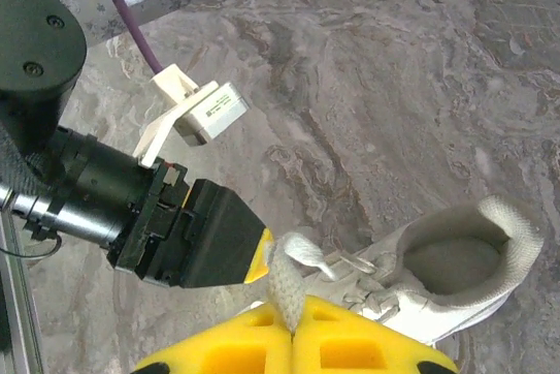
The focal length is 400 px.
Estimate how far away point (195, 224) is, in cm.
22.0
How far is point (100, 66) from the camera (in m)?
0.54
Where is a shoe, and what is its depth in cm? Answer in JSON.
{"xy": [441, 274], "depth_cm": 30.5}
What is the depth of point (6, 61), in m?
0.14
